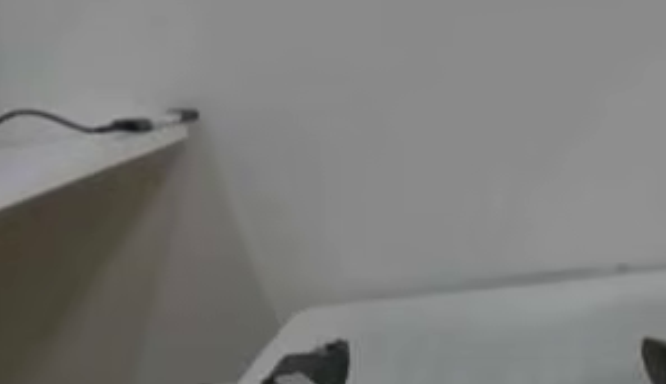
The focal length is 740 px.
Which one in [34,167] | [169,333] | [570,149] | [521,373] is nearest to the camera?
[521,373]

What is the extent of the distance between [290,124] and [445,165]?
16.3 centimetres

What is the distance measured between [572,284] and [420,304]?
0.153 metres

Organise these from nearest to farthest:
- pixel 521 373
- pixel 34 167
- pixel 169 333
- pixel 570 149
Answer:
pixel 521 373 → pixel 34 167 → pixel 570 149 → pixel 169 333

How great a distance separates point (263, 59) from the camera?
0.757 meters

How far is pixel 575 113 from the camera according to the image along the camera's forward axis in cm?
68.1

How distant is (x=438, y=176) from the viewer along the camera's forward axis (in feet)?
2.416

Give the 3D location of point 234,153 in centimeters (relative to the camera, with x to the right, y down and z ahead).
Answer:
(-9.8, -4.0, 79.3)

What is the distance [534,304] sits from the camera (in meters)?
0.675

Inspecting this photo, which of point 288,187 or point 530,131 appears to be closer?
point 530,131

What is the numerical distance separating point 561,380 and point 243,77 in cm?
43.3

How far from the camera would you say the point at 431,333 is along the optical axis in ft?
2.172

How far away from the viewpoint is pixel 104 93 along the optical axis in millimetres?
816

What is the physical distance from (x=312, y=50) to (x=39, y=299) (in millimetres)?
437

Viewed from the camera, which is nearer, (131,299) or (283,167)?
(283,167)

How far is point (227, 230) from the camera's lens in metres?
0.818

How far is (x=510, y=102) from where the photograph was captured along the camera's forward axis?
69.7cm

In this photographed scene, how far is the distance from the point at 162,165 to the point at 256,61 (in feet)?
0.509

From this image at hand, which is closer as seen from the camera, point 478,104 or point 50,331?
point 478,104

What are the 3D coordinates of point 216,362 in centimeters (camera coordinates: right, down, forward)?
(-12.6, 19.1, 86.4)

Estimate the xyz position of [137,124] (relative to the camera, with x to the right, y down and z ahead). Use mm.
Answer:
(-179, -64, 735)

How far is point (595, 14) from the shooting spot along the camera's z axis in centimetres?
65.3

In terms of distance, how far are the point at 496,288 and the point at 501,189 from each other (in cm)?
10.2
